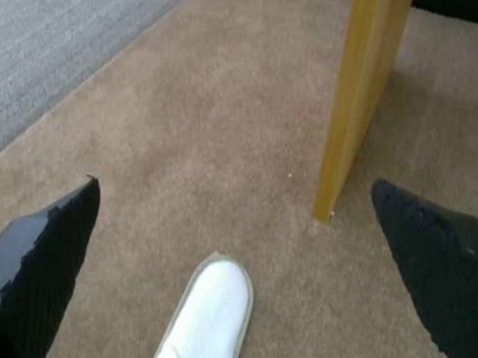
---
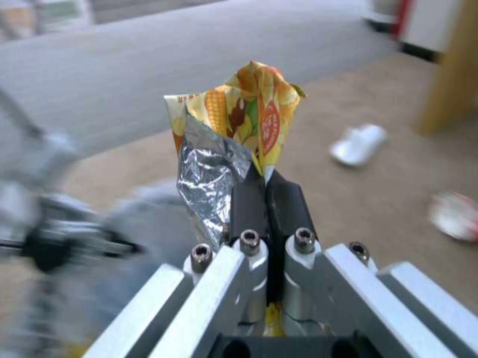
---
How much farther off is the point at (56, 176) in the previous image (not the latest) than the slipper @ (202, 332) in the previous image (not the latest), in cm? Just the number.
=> 18.6
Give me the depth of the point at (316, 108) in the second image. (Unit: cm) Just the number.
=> 114.0
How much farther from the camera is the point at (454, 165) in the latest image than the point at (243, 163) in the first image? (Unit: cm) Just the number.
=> 23.8
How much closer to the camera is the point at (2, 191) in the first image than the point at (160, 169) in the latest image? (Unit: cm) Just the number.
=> 39.0
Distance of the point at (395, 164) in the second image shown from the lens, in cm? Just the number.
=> 84.8
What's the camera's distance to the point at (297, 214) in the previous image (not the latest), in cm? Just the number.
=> 51.4
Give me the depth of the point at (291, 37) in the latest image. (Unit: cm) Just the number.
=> 185.9
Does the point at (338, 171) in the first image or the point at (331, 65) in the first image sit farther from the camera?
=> point at (331, 65) in the first image
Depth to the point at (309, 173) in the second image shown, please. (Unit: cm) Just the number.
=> 85.1
